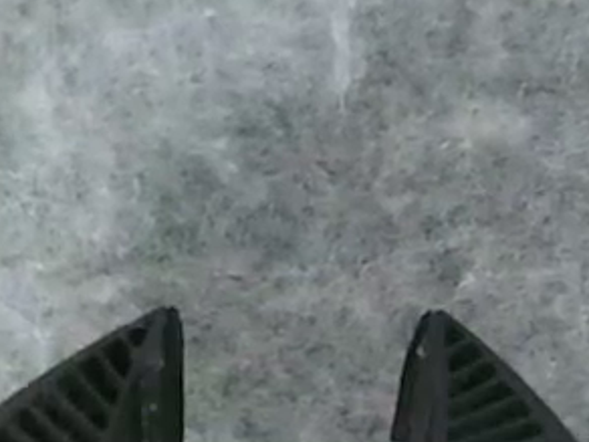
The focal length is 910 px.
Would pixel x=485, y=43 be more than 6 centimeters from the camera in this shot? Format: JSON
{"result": true}
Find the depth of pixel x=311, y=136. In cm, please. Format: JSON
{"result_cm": 13.6}
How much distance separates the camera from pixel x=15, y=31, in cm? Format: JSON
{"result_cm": 13.0}
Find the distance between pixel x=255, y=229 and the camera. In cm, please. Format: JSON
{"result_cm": 13.6}
